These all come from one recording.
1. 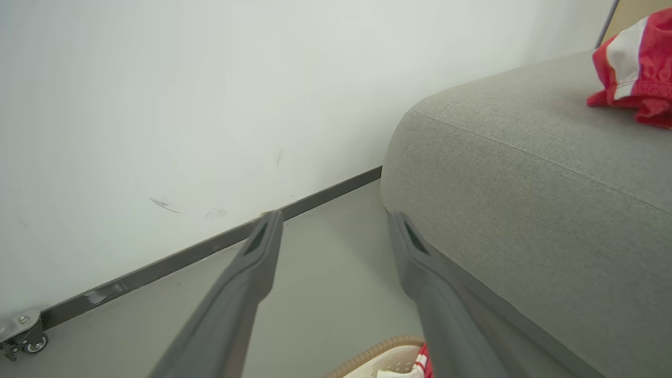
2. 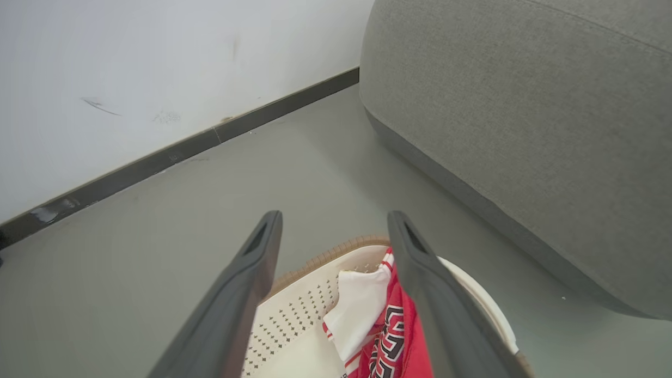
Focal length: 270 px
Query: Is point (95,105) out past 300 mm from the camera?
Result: Yes
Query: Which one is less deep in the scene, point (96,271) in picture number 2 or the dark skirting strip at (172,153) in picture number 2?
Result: point (96,271) in picture number 2
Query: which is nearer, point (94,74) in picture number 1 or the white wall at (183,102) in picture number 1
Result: point (94,74) in picture number 1
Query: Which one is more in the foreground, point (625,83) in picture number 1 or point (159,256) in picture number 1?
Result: point (625,83) in picture number 1
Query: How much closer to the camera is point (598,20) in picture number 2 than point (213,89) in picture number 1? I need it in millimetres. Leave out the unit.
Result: 301
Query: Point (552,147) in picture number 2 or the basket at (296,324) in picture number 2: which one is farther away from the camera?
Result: basket at (296,324) in picture number 2
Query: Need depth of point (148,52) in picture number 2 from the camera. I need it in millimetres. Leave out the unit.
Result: 471
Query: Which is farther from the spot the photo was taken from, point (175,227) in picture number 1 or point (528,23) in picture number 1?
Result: point (528,23) in picture number 1
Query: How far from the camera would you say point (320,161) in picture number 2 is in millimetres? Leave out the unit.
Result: 611
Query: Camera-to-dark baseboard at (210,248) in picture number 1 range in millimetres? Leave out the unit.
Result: 673
